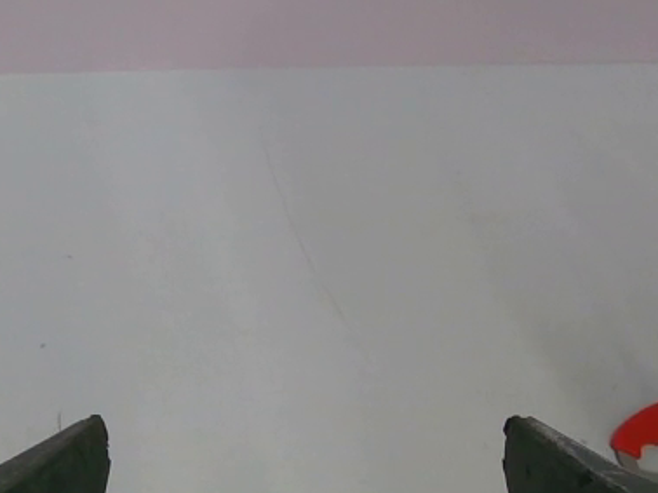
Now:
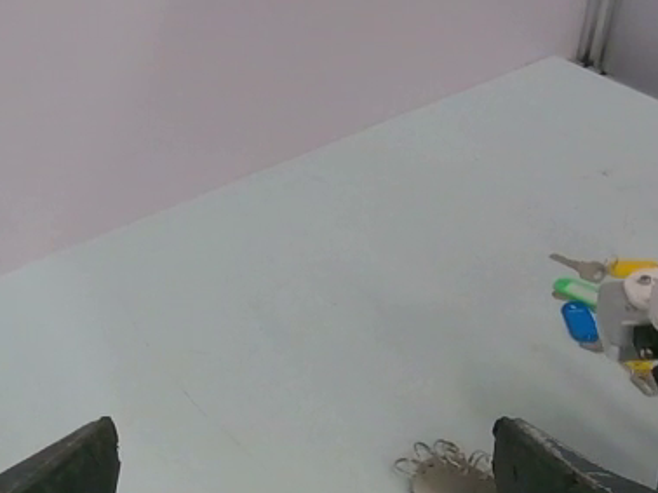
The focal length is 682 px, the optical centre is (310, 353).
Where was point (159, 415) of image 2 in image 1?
[270, 258]
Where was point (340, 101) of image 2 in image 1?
[543, 25]
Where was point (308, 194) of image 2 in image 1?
[477, 106]
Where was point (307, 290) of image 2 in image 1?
[449, 196]
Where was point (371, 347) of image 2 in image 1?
[497, 274]
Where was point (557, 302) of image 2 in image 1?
out of view
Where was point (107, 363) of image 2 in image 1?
[232, 191]
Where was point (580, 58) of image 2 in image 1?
out of view
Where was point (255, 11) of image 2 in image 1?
out of view
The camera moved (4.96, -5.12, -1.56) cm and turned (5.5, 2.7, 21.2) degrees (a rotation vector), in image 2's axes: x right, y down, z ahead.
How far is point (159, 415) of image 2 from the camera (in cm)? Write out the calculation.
Same point in image 1: (270, 258)
Lens distortion: small
Without the rotation = (270, 258) rotated by (-5.5, -2.7, -21.2) degrees = (219, 349)
Parallax in y = 349 - 415 = -66 px
Pixels from centre = 349 - 353 = -4 px
Depth = (focal length * move down - pixels from centre * move ahead) / parallax = (682 * (-5.12) - (-4) * (-1.56)) / (-66) = (-3491.84 - 6.24) / (-66) = -3498.08 / (-66) = 53.0 cm
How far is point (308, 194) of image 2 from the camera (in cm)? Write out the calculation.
Same point in image 1: (477, 106)
Lens distortion: small
Without the rotation = (477, 106) rotated by (-5.5, -2.7, -21.2) degrees = (355, 142)
Parallax in y = 142 - 194 = -52 px
Pixels from centre = 142 - 353 = -211 px
Depth = (focal length * move down - pixels from centre * move ahead) / parallax = (682 * (-5.12) - (-211) * (-1.56)) / (-52) = (-3491.84 - 329.16) / (-52) = -3821 / (-52) = 73.5 cm
